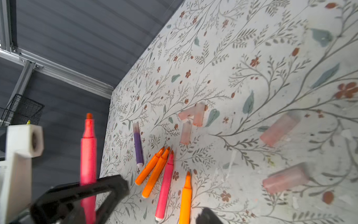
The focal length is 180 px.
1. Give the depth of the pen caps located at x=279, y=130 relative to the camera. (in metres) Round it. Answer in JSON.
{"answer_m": 0.22}
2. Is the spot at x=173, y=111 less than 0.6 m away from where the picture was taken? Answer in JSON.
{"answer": true}
